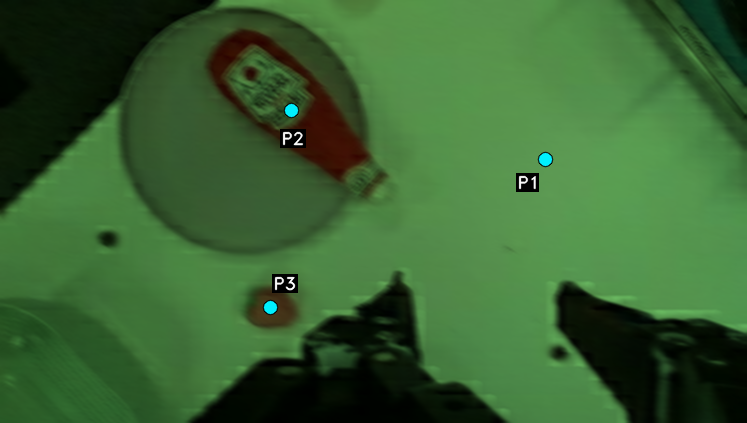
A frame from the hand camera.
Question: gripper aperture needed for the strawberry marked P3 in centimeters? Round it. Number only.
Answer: 5

